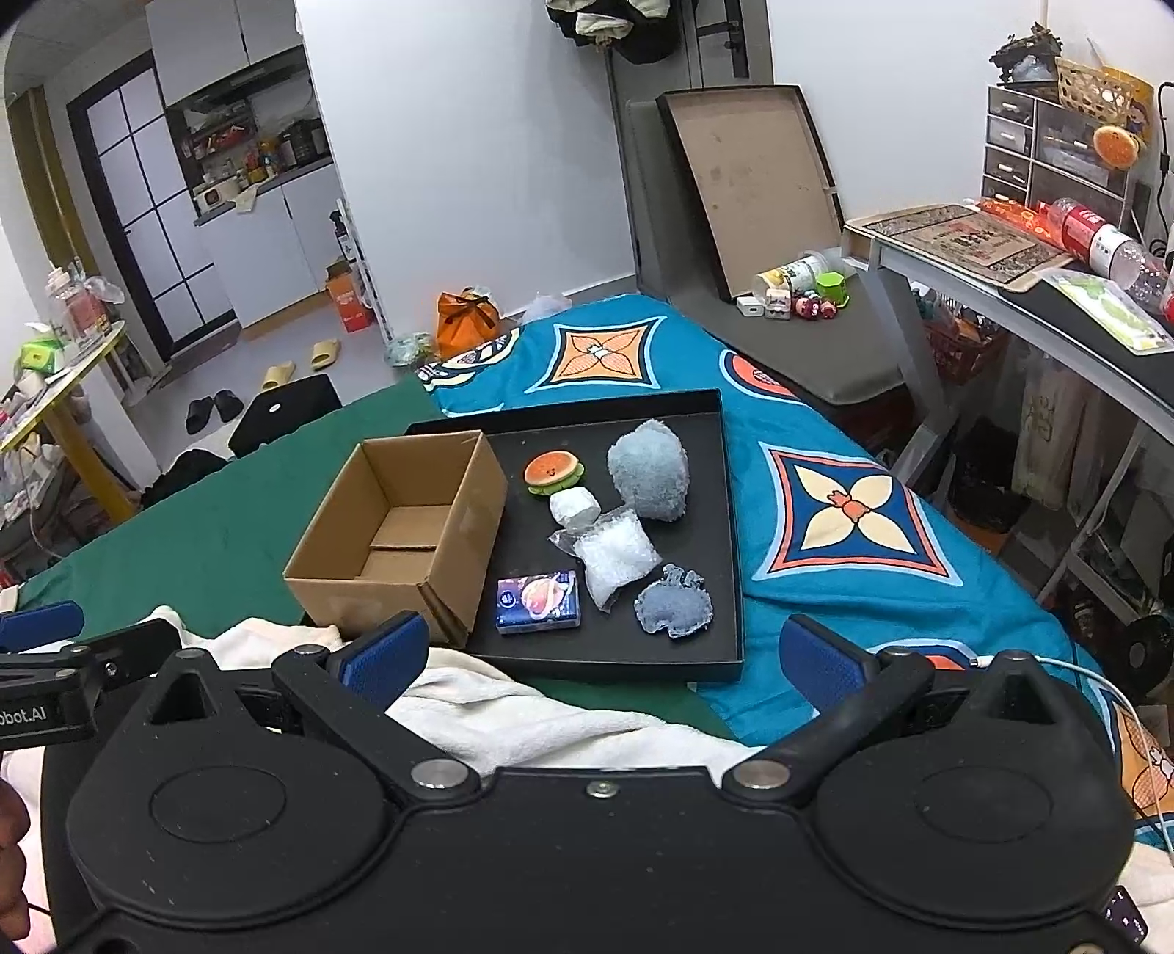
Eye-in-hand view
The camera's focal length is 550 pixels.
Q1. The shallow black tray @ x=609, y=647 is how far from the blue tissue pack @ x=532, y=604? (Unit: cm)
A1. ~7.6 centimeters.

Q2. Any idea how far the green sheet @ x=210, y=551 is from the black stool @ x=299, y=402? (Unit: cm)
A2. ~83.5 centimeters.

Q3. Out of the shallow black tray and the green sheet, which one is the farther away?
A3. The green sheet.

